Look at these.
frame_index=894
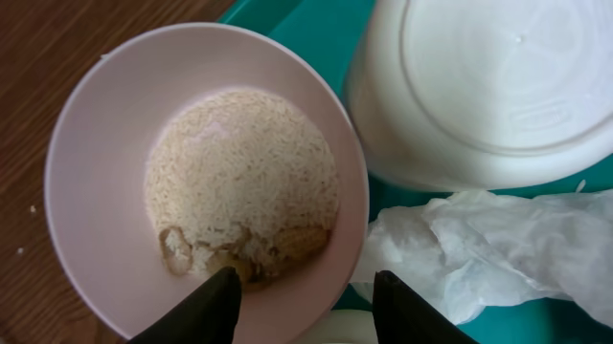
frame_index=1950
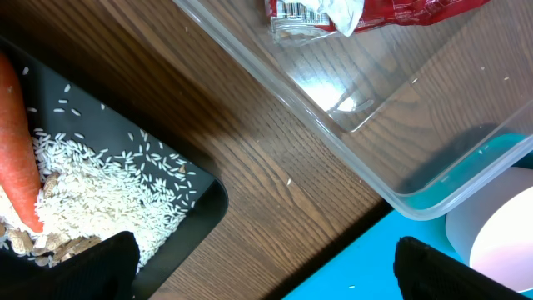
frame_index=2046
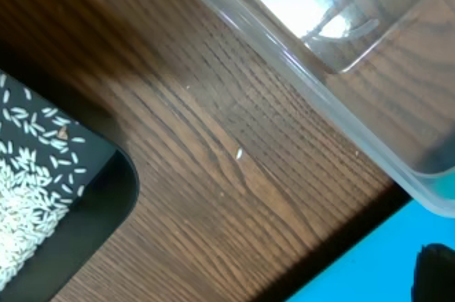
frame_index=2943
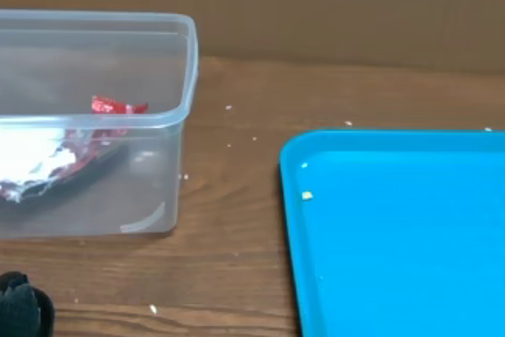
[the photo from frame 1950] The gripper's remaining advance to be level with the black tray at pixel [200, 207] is 105 mm.
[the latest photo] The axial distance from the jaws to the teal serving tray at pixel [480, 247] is 207 mm.
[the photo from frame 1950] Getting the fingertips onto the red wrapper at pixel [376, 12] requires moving 65 mm to the right, 76 mm up and 109 mm forward.
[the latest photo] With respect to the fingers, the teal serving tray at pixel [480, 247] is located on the right.
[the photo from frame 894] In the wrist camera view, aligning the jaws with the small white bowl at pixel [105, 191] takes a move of 83 mm to the left and 9 mm up.
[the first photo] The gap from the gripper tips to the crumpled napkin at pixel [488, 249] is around 81 mm.
